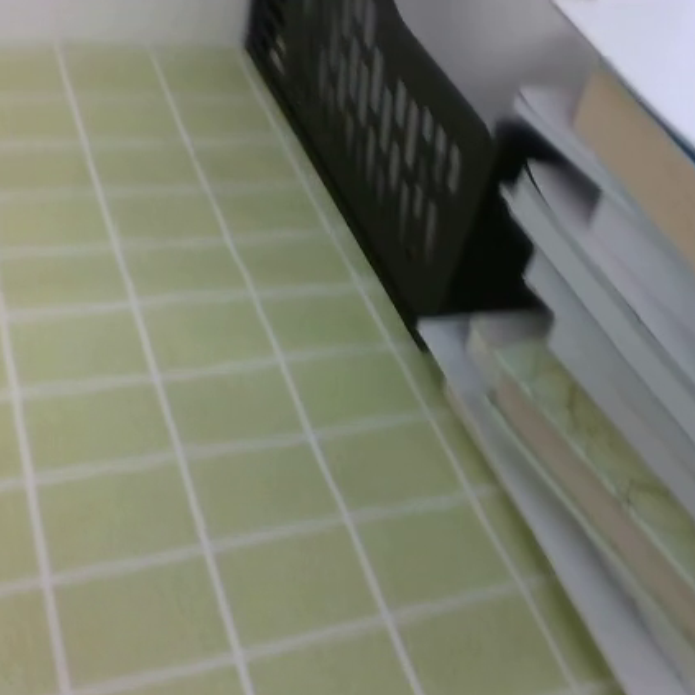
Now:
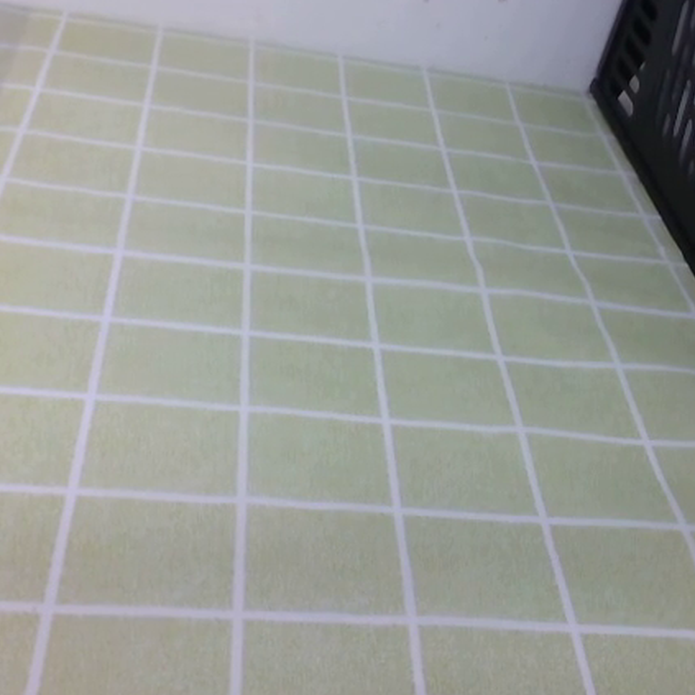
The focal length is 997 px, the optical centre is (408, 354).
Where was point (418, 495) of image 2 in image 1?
[68, 555]
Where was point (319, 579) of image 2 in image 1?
out of view
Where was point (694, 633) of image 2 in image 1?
[357, 628]
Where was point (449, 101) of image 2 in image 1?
[88, 81]
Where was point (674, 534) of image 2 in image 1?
[338, 528]
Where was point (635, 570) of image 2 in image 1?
[299, 578]
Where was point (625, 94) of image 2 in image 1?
[274, 52]
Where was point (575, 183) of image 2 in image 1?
[232, 157]
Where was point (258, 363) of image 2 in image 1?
out of view
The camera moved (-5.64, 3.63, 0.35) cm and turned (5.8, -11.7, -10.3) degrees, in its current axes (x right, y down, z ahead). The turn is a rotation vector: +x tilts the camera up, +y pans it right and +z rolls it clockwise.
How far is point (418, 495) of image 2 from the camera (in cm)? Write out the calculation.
In image 1: (68, 555)
Lens distortion: small
Without the rotation = (68, 555) rotated by (-5.8, 11.7, 10.3) degrees = (240, 604)
Parallax in x = 240 - 418 = -178 px
Pixels from centre = 240 - 408 = -168 px
Depth = (focal length * move right - pixels from centre * move ahead) / parallax = (997 * (-5.64) - (-168) * 0.35) / (-178) = (-5623.08 - (-58.8)) / (-178) = -5564.28 / (-178) = 31.3 cm
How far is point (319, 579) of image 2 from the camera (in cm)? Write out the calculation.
In image 1: out of view, so can't triangulate
Estimated depth ≈ 28.6 cm
